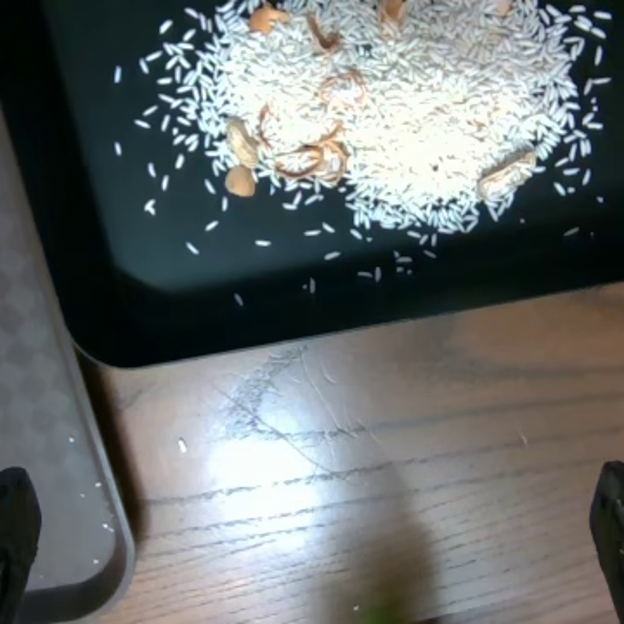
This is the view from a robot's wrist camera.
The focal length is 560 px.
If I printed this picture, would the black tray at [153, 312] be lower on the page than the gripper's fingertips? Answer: No.
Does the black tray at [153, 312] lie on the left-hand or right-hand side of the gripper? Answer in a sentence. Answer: It's left for the black tray at [153, 312].
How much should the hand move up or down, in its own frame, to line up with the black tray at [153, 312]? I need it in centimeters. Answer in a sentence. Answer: Move 4.0 cm down.
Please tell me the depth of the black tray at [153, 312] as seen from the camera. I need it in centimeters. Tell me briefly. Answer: Looks like 26.4 cm.
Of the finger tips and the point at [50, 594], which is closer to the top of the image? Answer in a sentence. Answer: The finger tips are nearer the top of the image than the point at [50, 594].
